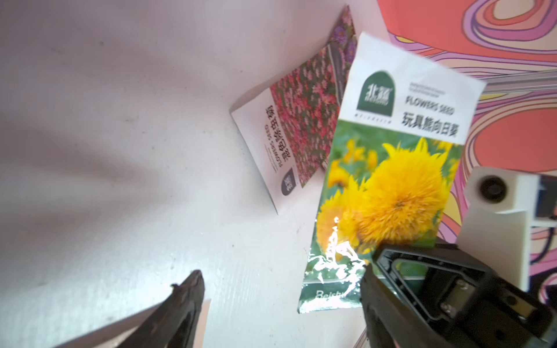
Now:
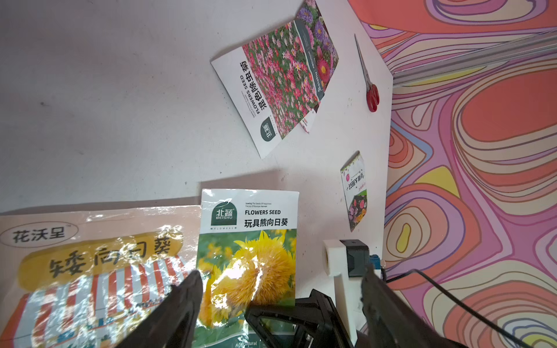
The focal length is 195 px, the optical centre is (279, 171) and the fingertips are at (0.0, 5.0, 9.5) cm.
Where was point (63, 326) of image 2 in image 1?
out of view
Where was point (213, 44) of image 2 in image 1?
[235, 86]
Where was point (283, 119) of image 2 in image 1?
[306, 165]
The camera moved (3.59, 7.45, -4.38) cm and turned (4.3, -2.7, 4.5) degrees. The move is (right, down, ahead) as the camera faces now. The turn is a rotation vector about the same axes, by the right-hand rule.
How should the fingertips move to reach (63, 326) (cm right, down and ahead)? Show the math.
In image 1: out of view, so can't triangulate
Depth ≈ 12.6 cm
Right of the camera ≈ -14.0 cm
Down from the camera ≈ 9.4 cm
Offset = (right, down, depth) - fingertips = (-14.0, 9.4, 12.6) - (0.0, 5.0, 9.5) = (-14.0, 4.4, 3.1) cm
Between the fingers? no
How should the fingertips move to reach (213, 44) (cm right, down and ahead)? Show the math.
In image 1: (235, 86)
Lens distortion: small
Corrected for the turn = (235, 86) rotated by (-4.3, 2.7, -4.5) degrees = (240, 107)
Parallax in y = 107 - 44 = 63 px
Pixels from centre = 107 - 171 = -64 px
Depth = (focal length · move down - pixels from centre · move ahead) / parallax = (195 · 7.45 - (-64) · (-4.38)) / 63 = (1452.75 - 280.32) / 63 = 1172.43 / 63 = 18.6 cm
Right of the camera ≈ -6.3 cm
Down from the camera ≈ -11.4 cm
Offset = (right, down, depth) - fingertips = (-6.3, -11.4, 18.6) - (0.0, 5.0, 9.5) = (-6.3, -16.4, 9.1) cm
Between the fingers? no
